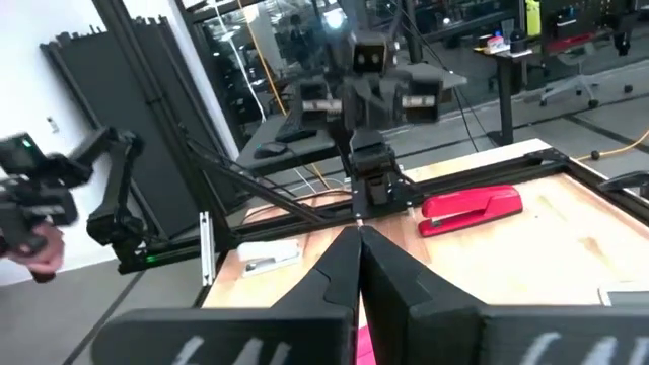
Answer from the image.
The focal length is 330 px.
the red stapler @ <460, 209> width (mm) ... 61
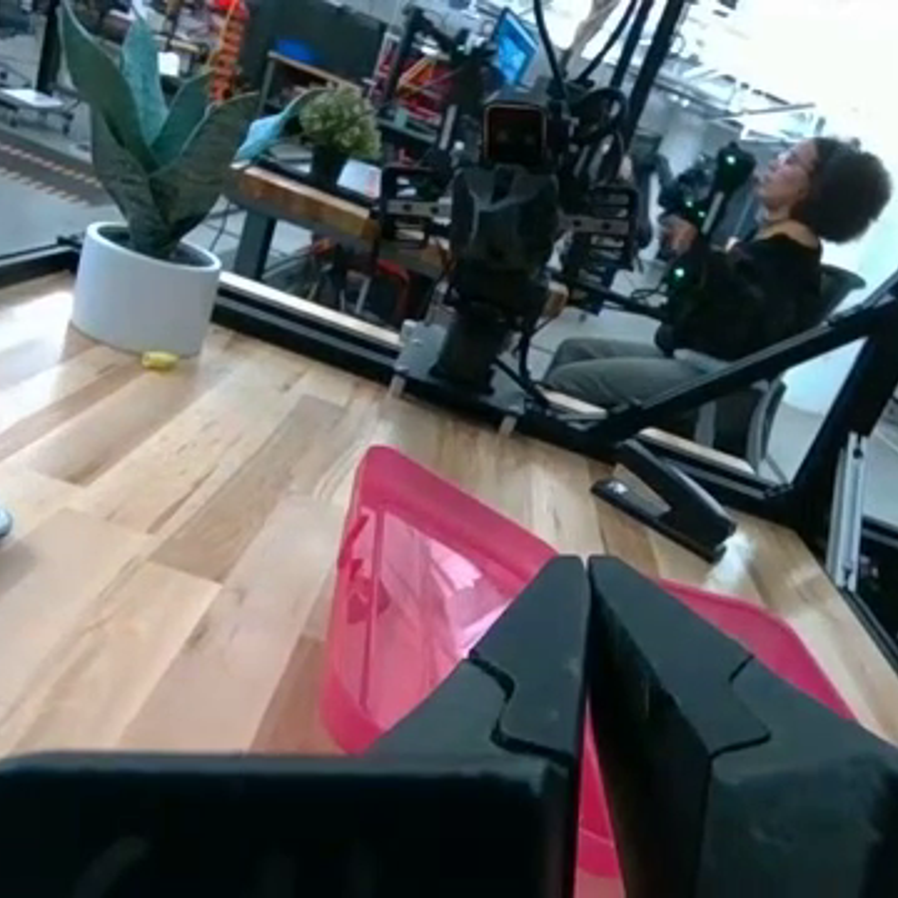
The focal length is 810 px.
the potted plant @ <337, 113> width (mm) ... 170
